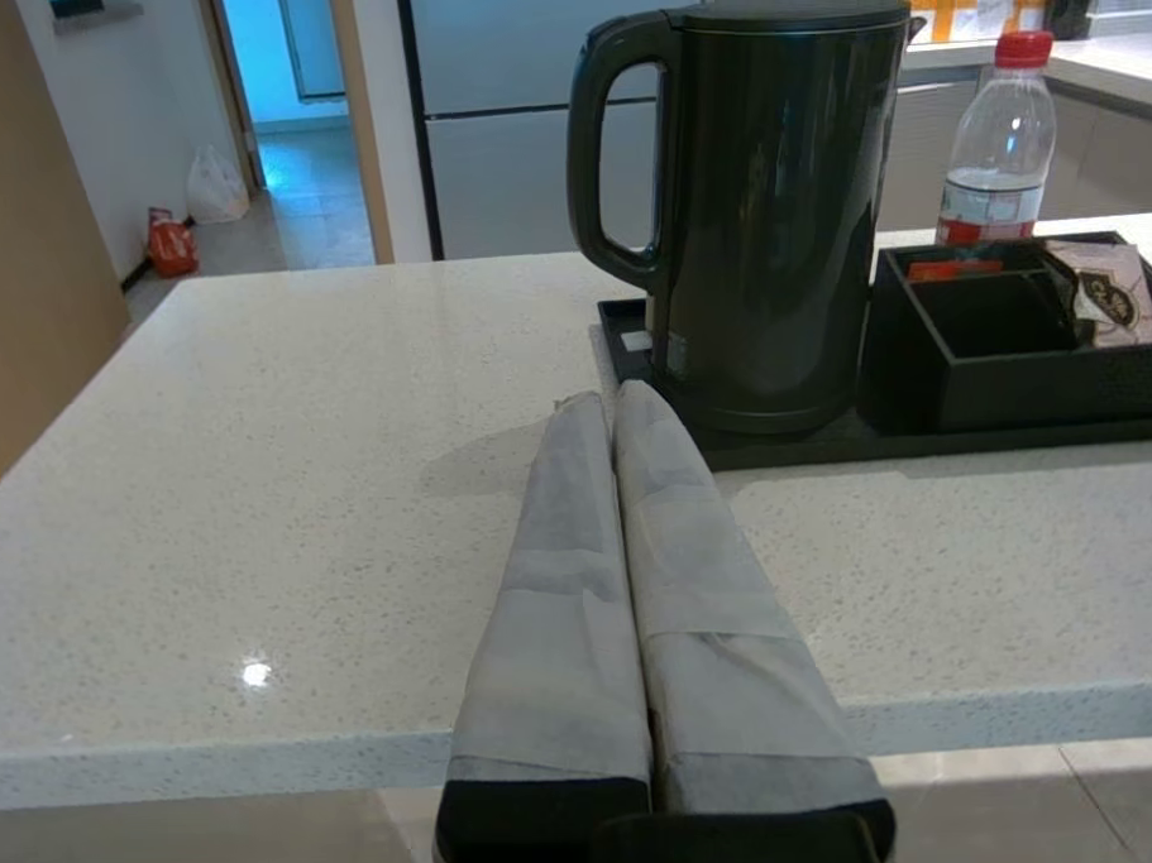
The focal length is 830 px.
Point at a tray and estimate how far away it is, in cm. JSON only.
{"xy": [844, 440], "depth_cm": 55.1}
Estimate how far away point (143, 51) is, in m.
4.072
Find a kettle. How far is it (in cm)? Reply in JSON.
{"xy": [777, 71], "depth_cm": 43.7}
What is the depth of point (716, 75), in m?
0.453
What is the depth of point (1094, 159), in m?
1.705
